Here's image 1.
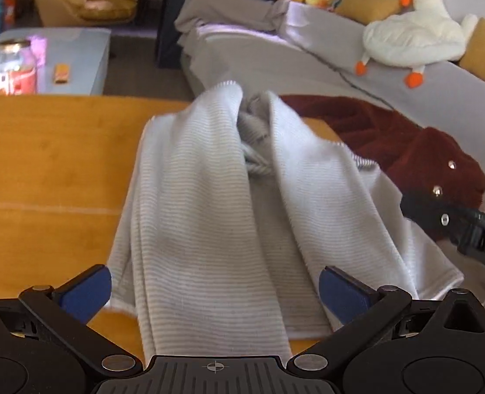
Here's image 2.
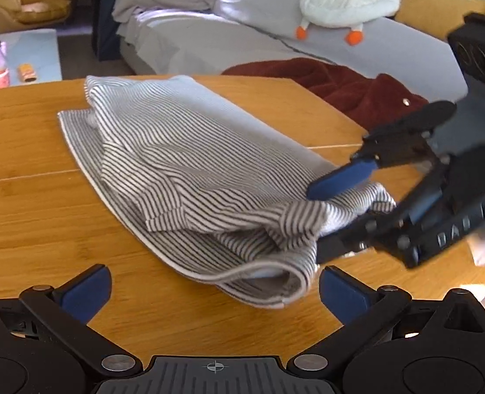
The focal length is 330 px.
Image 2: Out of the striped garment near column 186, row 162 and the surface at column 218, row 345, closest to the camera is the surface at column 218, row 345.
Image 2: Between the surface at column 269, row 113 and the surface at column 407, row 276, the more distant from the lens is the surface at column 269, row 113.
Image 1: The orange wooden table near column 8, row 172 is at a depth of 26 cm.
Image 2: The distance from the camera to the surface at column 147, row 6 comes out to 183 cm.
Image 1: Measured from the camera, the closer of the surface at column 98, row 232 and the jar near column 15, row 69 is the surface at column 98, row 232.
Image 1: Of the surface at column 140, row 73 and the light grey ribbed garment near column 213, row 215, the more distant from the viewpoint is the surface at column 140, row 73.
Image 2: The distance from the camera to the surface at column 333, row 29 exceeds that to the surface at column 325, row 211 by 103 cm.
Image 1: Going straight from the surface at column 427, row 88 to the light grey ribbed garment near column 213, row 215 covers 110 cm.
